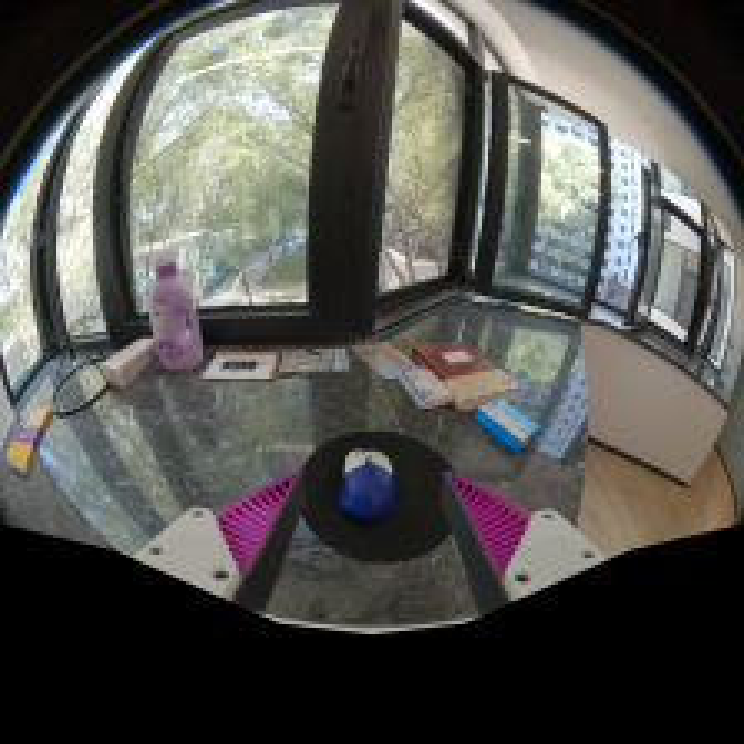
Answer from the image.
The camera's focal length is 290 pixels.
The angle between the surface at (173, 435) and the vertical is 90°.
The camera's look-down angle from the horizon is 32°.
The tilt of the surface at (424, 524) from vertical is 90°.
